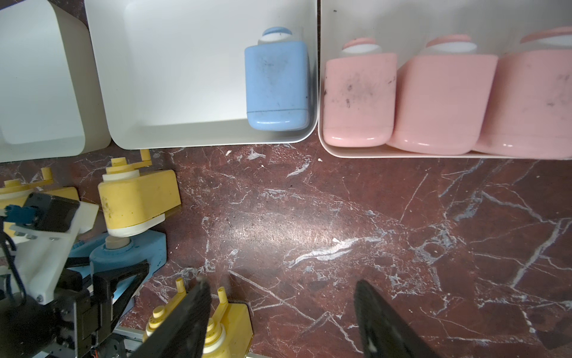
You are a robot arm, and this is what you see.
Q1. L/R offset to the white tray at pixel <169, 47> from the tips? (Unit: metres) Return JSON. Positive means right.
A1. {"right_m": -0.148}

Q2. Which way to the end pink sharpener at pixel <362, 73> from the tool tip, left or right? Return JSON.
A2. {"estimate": "right"}

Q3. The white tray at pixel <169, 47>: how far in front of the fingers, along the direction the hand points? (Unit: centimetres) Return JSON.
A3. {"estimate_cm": 24.1}

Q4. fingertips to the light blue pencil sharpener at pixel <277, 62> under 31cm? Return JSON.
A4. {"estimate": true}

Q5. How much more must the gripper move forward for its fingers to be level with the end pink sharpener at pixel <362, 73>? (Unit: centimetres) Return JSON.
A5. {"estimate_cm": 10.4}

